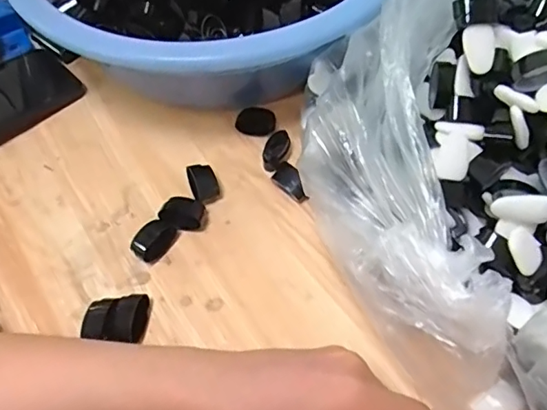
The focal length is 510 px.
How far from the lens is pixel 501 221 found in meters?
0.328

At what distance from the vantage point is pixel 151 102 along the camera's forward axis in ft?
1.588

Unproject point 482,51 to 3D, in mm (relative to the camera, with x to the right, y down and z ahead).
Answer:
(146, -108, 357)

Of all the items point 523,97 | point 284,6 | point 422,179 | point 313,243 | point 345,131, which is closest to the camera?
point 422,179

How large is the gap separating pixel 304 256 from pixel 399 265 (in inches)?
5.62

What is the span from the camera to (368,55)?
1.085ft

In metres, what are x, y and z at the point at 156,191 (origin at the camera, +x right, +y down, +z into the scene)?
(-0.098, -0.011, 0.427)

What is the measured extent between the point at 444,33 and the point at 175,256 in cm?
25.1

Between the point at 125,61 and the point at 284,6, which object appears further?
the point at 284,6

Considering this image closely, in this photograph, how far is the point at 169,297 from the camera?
0.369 metres

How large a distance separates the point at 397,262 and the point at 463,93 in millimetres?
179

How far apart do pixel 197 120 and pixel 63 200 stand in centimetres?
13.8

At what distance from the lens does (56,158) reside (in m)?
0.450

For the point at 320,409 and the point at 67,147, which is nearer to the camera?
the point at 320,409

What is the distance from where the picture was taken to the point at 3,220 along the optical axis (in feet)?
1.350

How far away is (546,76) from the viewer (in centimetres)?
33.9

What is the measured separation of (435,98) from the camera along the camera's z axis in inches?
15.21

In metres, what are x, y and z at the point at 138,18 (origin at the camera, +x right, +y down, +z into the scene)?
(-0.110, -0.151, 0.415)

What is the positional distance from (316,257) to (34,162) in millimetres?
258

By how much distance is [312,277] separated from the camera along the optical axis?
0.378 metres

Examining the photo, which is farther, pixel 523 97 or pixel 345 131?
pixel 523 97

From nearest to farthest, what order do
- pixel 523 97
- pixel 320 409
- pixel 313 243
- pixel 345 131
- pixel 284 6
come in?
pixel 320 409, pixel 345 131, pixel 523 97, pixel 313 243, pixel 284 6

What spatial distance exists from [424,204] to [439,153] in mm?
94
